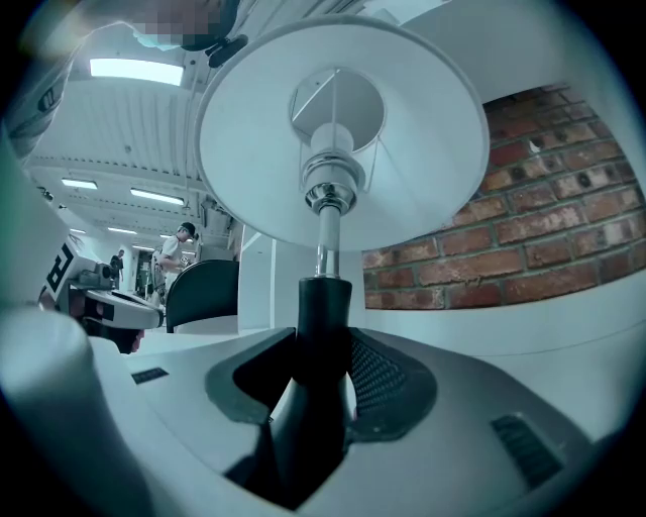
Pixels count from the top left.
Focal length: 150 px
[INFO] camera-nearest of the spot at pixel column 201, row 228 and the spot at pixel column 458, row 254: the spot at pixel column 458, row 254
[INFO] straight-line distance the spot at pixel column 353, row 182 to the spot at pixel column 458, row 254: 312 millimetres
[INFO] camera-to-spot at pixel column 353, row 182 distance: 116 millimetres
[INFO] the spot at pixel column 201, row 228–the spot at pixel column 330, row 246 distance: 5095 millimetres
[INFO] the spot at pixel column 330, row 246 depth value: 109 millimetres
[INFO] measured depth of the spot at pixel column 304, row 294: 99 millimetres
[INFO] depth reading for the spot at pixel column 402, row 345: 64 millimetres
